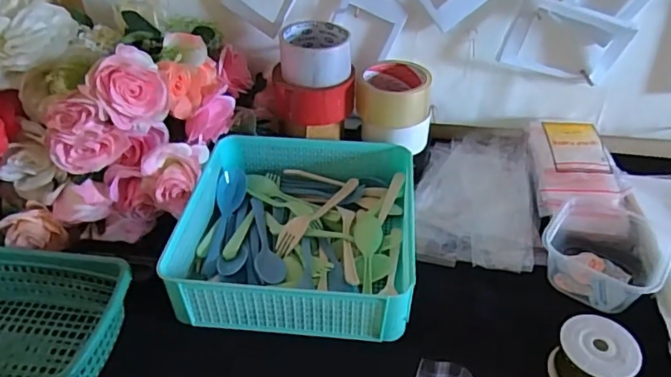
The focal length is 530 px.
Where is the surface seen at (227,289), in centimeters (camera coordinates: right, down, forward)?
(-10.5, 9.8, 51.1)

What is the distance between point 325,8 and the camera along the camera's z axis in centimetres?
71.2

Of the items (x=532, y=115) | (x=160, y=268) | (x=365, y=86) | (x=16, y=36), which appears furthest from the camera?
(x=532, y=115)

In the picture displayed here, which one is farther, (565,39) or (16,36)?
(565,39)

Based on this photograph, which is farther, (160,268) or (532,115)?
(532,115)

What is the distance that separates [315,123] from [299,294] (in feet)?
0.830

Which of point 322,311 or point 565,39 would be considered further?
point 565,39

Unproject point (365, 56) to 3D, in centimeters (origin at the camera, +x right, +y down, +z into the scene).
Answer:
(4.3, -18.7, 74.6)

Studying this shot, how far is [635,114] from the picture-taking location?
28.76 inches

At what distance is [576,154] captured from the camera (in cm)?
68.2

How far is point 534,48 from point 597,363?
0.417 metres

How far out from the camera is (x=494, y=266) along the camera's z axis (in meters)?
0.602

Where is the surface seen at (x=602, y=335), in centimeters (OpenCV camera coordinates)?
(24.4, 13.4, 48.3)

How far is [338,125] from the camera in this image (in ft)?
2.303

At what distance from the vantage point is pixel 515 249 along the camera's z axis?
62.6 cm

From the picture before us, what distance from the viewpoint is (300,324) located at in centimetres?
53.0

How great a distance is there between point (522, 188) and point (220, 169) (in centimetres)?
39.9

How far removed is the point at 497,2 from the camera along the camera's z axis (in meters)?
0.677

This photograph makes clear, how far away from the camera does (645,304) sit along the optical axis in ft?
1.746

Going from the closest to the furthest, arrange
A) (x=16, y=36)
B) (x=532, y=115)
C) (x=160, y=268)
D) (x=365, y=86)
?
(x=160, y=268), (x=16, y=36), (x=365, y=86), (x=532, y=115)

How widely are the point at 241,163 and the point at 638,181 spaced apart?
0.516 metres

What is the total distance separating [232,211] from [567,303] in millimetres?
396

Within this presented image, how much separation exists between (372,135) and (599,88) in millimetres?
318
